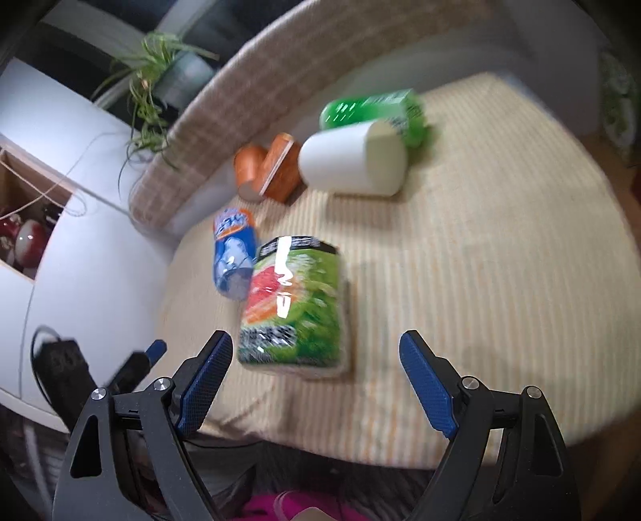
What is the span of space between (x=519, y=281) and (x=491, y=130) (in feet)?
0.55

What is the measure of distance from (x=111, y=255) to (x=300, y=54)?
2.277 ft

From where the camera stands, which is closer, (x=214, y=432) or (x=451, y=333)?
(x=451, y=333)

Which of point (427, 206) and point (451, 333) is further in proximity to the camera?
point (427, 206)

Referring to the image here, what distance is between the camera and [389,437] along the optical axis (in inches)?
5.84

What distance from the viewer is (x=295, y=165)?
0.31 meters

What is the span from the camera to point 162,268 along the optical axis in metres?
0.67

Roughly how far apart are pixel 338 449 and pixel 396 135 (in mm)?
297

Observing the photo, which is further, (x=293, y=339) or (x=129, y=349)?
(x=129, y=349)

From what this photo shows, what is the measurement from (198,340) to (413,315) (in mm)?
345

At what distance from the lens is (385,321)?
0.637 feet

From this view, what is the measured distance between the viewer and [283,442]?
0.661 ft

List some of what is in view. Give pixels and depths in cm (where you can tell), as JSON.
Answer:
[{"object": "potted plant", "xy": [160, 80]}, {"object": "white cup", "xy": [353, 160], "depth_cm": 19.8}, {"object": "white wall", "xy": [60, 240]}, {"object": "green grapefruit-tea cup", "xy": [294, 304], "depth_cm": 16.4}, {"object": "striped cloth table", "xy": [500, 261], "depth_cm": 14.8}]

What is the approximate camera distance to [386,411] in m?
0.16

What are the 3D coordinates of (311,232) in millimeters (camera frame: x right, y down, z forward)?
(-5, -41, 295)

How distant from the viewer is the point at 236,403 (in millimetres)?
262

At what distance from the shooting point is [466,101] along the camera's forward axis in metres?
0.21

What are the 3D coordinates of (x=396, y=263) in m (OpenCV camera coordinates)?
(0.070, -0.003, 0.209)
